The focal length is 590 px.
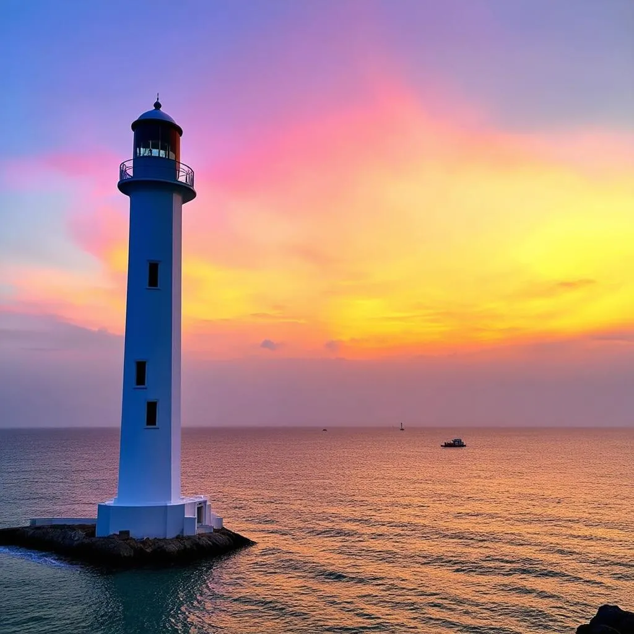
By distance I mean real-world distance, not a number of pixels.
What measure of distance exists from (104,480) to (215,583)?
53837mm

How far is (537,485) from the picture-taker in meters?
66.3

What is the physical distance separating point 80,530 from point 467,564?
19527mm

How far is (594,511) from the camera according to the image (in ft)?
154

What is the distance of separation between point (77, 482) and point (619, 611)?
64.2 metres

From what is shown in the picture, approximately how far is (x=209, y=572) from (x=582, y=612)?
15.4 m

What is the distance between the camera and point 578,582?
26.6 meters

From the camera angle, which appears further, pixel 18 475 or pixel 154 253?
pixel 18 475

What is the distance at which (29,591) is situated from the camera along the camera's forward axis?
23.2 metres

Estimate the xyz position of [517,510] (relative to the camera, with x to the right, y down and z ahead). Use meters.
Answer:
(16.06, 15.47, 47.28)

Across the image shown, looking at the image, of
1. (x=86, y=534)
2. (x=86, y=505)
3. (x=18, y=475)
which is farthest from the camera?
(x=18, y=475)

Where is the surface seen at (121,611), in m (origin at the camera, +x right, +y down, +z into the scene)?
(-7.03, 10.56, 21.22)

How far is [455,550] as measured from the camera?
32.6m

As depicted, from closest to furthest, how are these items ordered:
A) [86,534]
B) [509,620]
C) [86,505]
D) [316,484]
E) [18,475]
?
[509,620] → [86,534] → [86,505] → [316,484] → [18,475]

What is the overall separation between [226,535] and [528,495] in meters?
36.6

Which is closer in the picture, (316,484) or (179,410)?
(179,410)

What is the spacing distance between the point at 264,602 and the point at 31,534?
49.8 ft

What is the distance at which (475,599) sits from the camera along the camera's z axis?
947 inches

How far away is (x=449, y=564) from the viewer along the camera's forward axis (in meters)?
29.3

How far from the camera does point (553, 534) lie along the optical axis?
123 ft

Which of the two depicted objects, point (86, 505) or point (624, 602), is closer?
point (624, 602)

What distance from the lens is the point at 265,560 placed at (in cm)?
2908

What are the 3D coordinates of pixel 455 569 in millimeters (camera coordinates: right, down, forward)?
(6691, 12199, 28594)
